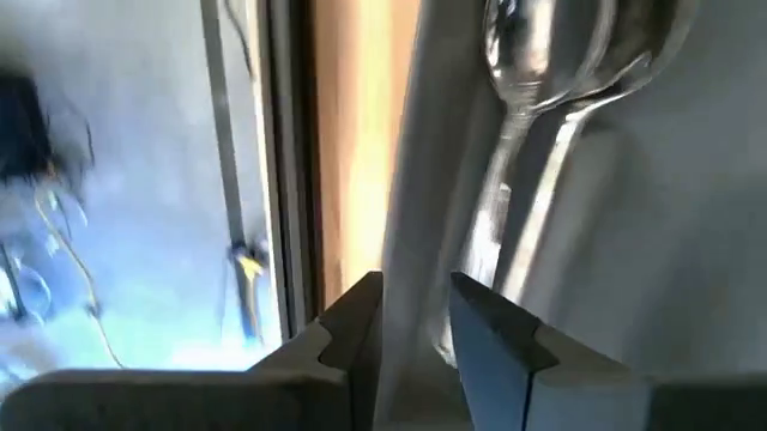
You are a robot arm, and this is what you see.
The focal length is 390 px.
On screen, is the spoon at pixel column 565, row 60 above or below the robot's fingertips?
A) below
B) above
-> B)
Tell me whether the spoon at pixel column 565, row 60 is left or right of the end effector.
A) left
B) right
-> B)
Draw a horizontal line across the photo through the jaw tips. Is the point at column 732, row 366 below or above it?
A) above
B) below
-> B)
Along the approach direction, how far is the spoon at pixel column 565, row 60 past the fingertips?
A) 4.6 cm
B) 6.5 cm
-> A)
